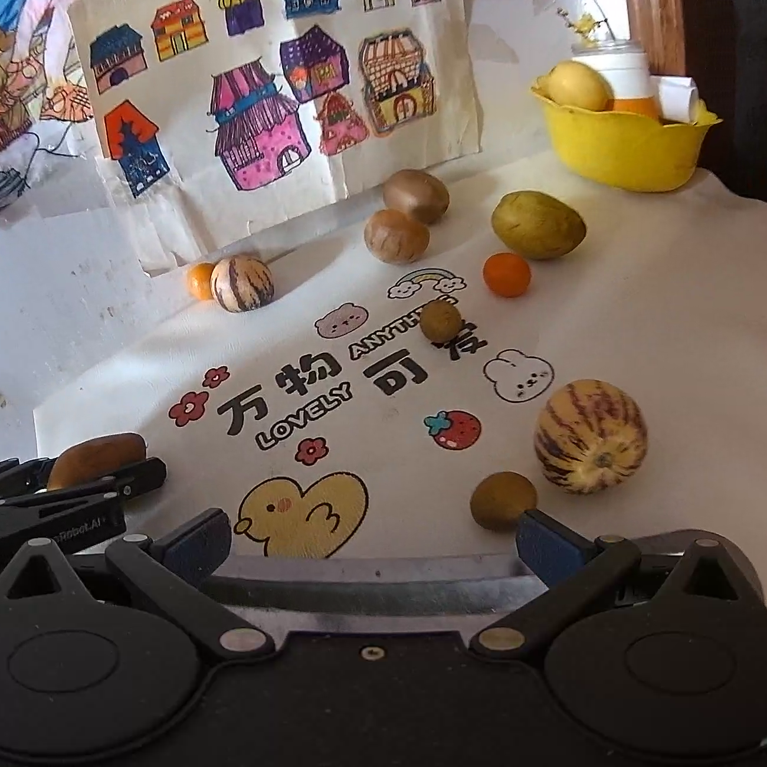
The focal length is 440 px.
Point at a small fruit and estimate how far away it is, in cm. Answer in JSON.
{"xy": [502, 500], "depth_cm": 18.3}
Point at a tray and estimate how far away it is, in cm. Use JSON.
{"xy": [369, 584], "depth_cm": 16.8}
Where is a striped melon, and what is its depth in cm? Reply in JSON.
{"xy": [591, 435], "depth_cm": 16.8}
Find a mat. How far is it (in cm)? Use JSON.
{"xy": [664, 331], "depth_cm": 24.6}
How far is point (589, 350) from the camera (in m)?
0.251
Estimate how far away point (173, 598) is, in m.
0.064
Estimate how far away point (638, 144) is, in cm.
29.9
